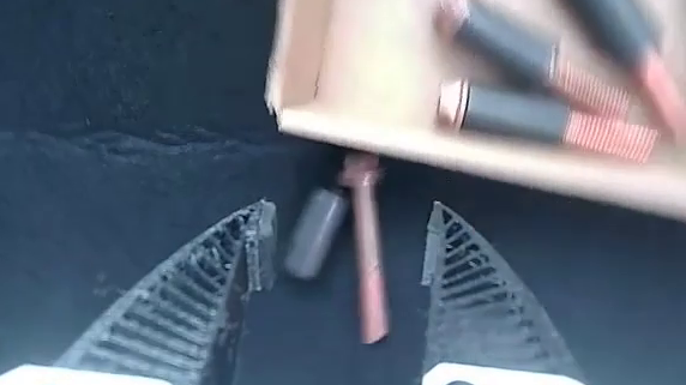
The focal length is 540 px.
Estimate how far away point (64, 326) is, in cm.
27.5
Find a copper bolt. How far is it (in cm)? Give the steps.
Pixel: (359, 174)
Endpoints: (358, 152), (369, 344)
Apparent size = √((369 − 358)² + (344 − 152)²) = 192 px
Real size ≈ 7.9 cm
Distance = focal length × real size ÷ apparent size = 540 × 7.9 ÷ 192 = 22.2 cm
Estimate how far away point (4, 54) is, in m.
0.270
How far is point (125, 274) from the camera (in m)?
0.261
